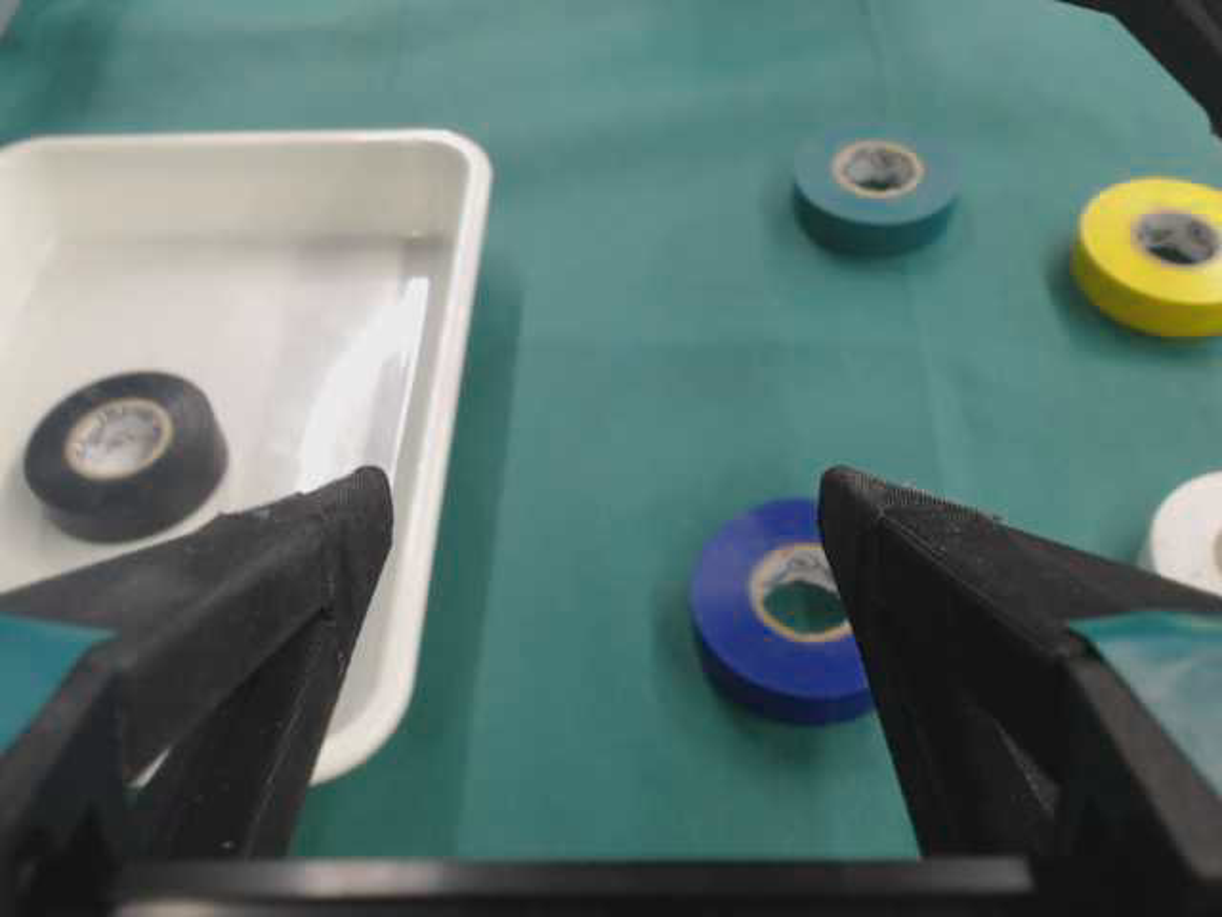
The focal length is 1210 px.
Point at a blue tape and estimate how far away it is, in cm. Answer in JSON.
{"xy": [850, 220], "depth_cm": 50.5}
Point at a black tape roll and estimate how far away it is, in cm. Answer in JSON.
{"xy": [125, 459], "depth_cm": 43.8}
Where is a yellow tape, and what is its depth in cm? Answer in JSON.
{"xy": [1148, 256], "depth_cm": 48.0}
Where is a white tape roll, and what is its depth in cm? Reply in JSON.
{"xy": [1180, 553], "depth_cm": 39.3}
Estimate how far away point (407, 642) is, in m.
0.358
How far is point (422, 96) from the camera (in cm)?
60.4
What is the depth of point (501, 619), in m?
0.410
